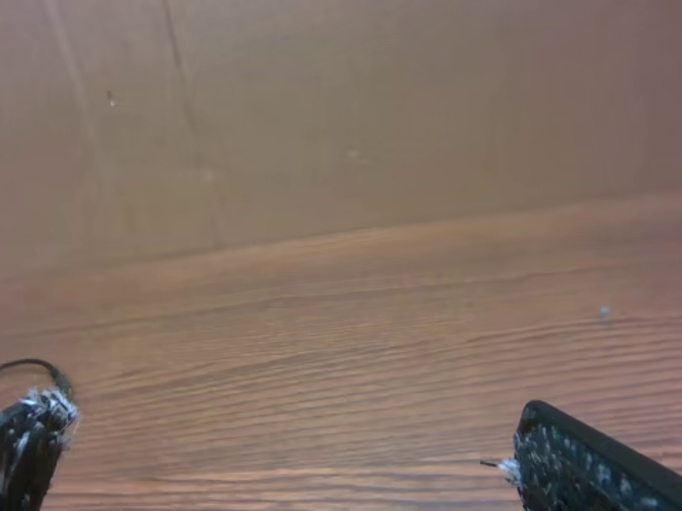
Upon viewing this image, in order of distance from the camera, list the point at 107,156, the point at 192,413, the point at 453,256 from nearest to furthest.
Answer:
the point at 192,413 → the point at 453,256 → the point at 107,156

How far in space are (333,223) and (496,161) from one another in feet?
0.725

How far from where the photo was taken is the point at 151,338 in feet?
1.529

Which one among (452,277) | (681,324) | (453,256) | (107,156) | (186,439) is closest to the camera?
(186,439)

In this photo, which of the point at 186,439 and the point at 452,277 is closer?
the point at 186,439

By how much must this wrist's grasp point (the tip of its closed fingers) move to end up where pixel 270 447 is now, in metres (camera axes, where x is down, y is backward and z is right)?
(0.102, -0.228, -0.040)

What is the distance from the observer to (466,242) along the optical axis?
0.565m

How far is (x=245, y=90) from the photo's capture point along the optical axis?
54.8 centimetres

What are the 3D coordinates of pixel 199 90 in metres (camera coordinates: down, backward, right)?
(-0.202, -0.546, -0.173)

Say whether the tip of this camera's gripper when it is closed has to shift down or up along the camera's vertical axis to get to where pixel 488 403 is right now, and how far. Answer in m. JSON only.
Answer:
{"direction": "down", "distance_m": 0.070}

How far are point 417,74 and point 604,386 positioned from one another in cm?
38.1

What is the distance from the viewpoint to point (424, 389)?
0.357 metres

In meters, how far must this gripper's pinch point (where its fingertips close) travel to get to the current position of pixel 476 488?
0.230

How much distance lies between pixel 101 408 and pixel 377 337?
0.249m

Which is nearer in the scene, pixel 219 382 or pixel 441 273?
pixel 219 382

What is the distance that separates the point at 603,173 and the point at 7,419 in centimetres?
67.8

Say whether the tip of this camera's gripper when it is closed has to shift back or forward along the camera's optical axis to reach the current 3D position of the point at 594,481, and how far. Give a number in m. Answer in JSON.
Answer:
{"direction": "back", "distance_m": 0.017}

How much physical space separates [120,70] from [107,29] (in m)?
0.046

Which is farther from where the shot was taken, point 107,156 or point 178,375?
point 107,156

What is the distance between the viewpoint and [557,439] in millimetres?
86

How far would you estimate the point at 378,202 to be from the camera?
24.34 inches

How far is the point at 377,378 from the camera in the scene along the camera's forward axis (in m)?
0.374

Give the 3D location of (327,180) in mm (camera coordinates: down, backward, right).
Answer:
(-97, -602, -19)

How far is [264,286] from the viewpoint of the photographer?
534mm

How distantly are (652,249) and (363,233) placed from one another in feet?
1.031

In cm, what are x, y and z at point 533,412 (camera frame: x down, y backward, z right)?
(3.1, -9.4, 3.7)

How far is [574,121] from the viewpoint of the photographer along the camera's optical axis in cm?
58.1
